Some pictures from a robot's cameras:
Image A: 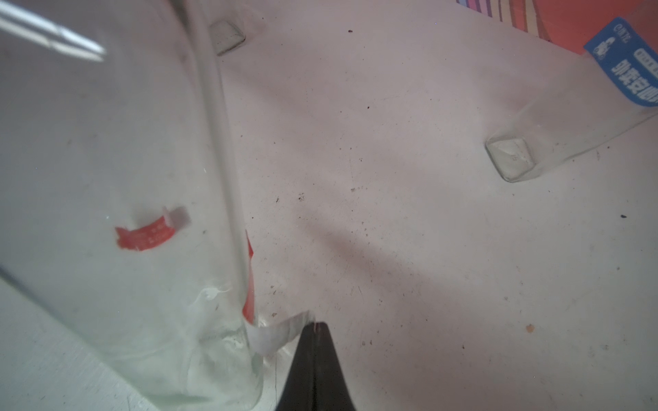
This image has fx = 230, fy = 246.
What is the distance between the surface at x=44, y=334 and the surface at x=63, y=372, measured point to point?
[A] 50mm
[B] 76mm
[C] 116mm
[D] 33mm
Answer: [D] 33mm
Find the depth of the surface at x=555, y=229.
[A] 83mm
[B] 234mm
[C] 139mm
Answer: [B] 234mm
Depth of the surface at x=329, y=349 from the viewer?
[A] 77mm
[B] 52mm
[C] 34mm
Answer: [A] 77mm
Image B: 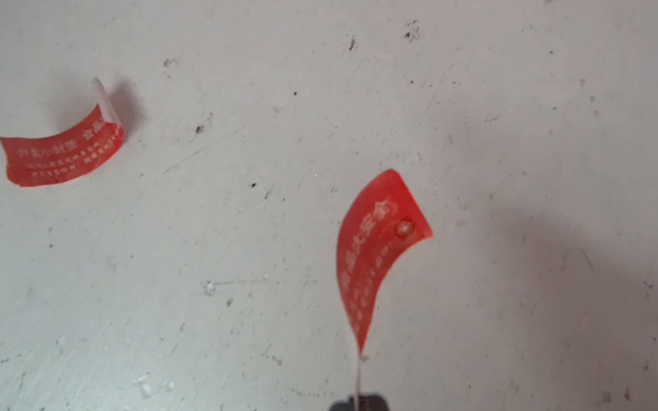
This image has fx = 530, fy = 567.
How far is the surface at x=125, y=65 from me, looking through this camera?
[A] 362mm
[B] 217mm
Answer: [B] 217mm
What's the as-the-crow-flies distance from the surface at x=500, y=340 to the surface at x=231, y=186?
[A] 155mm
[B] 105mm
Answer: [B] 105mm
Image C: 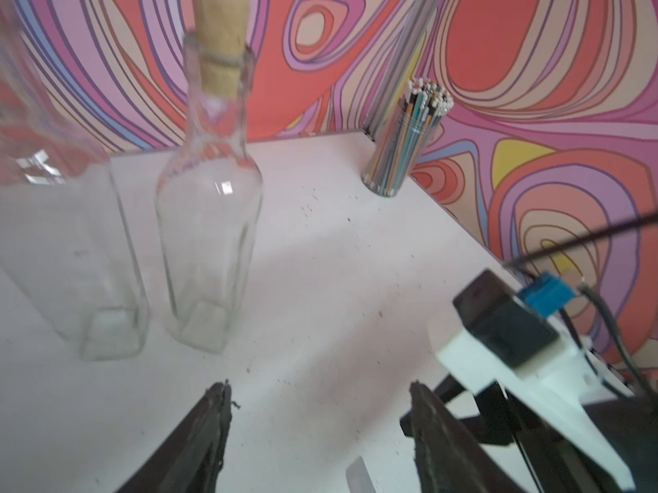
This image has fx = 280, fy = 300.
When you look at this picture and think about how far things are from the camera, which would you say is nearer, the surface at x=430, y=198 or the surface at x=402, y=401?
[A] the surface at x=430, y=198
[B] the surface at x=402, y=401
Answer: [B] the surface at x=402, y=401
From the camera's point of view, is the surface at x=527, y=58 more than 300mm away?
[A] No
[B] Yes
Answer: [B] Yes
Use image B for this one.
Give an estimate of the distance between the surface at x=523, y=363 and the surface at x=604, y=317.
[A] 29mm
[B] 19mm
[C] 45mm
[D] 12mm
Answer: [A] 29mm
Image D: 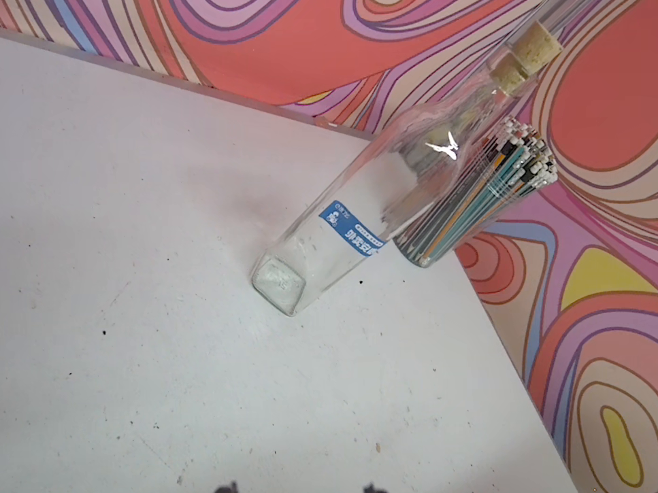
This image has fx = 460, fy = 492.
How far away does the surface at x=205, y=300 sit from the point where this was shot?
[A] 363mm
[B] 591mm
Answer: [A] 363mm
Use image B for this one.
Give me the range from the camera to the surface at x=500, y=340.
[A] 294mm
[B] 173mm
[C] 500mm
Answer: [B] 173mm
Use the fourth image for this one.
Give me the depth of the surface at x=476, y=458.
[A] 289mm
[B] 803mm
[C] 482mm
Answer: [C] 482mm
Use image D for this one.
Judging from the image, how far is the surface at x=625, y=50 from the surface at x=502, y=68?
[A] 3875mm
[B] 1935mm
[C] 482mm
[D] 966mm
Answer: [C] 482mm
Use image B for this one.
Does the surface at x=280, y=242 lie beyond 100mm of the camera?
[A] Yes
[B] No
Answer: [A] Yes
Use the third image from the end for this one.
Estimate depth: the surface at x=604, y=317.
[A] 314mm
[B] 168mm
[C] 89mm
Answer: [B] 168mm
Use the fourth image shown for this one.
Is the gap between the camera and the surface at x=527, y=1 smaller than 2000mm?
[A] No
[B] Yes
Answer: [B] Yes
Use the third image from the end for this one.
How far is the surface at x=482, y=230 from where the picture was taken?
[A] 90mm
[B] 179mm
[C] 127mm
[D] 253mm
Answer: [B] 179mm
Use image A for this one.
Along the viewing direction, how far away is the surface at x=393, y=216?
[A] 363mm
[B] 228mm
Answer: [B] 228mm
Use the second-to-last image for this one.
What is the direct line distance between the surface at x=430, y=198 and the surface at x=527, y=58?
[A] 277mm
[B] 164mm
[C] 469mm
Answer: [A] 277mm
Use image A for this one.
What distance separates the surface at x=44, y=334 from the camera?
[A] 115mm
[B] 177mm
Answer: [B] 177mm
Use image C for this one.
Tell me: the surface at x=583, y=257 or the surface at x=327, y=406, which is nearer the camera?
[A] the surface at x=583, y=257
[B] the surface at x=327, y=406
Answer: [B] the surface at x=327, y=406
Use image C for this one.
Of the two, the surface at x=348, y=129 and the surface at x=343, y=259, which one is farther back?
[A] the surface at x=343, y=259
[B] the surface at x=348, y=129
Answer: [B] the surface at x=348, y=129
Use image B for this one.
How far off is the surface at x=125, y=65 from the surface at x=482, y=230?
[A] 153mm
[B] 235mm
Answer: [A] 153mm
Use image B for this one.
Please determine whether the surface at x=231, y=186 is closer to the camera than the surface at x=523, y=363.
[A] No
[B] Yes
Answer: [A] No
